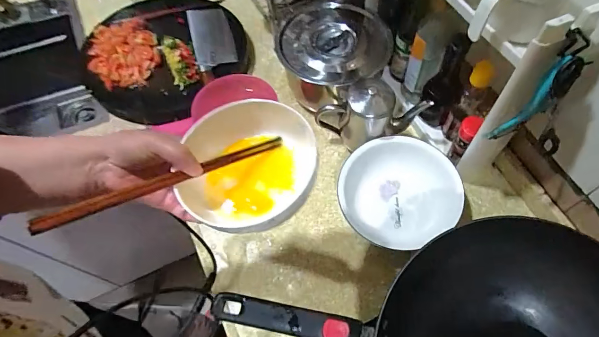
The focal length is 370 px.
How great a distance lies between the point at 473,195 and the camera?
2.185 feet

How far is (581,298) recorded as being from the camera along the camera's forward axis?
44.8cm

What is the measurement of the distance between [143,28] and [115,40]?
0.062m

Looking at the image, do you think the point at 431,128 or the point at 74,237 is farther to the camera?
the point at 74,237

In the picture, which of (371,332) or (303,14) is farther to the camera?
(303,14)

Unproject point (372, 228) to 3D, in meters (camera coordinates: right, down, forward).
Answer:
(0.134, 0.109, 0.645)

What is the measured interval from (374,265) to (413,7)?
0.471 meters

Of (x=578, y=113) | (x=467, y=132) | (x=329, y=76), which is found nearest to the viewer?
(x=578, y=113)

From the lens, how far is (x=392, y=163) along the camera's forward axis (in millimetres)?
676

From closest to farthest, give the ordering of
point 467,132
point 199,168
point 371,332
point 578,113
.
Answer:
1. point 199,168
2. point 371,332
3. point 578,113
4. point 467,132

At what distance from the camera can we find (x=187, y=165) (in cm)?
39.0

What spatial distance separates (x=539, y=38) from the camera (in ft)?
1.254

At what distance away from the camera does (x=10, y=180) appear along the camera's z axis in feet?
1.254

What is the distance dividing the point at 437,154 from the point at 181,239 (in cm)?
77.1

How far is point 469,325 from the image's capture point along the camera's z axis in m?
0.480

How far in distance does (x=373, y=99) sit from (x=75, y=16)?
30.56 inches

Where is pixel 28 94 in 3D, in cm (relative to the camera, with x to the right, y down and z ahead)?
(-66.7, -18.3, 103.6)

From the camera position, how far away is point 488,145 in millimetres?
679

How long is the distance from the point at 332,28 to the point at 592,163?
1.687 feet

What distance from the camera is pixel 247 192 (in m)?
0.437

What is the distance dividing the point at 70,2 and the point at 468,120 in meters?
0.946

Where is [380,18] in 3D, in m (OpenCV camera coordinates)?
(0.166, -0.301, 0.728)

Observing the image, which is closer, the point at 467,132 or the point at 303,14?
the point at 467,132
